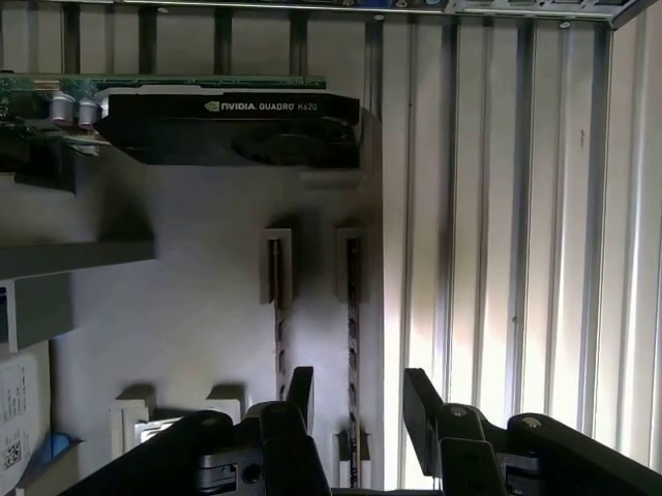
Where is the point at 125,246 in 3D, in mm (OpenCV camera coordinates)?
(-93, -3, 183)

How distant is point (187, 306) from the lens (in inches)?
8.20

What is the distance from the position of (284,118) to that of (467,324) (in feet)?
0.478

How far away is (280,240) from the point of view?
0.189 meters

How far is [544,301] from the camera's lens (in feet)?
0.711

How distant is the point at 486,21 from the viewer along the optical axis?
20.7cm

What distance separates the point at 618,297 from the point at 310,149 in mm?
183

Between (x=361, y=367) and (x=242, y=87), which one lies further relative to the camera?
(x=361, y=367)

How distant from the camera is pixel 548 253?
0.215m

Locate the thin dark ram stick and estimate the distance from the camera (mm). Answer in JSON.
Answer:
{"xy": [354, 330], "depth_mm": 204}

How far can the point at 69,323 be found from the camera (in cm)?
20.6

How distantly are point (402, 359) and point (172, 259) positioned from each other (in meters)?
0.130

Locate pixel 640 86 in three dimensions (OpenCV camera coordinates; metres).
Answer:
(0.161, -0.087, 0.210)

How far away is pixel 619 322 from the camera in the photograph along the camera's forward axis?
8.58 inches

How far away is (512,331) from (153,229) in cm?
19.4

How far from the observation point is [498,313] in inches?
8.53

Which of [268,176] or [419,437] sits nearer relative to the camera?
[419,437]
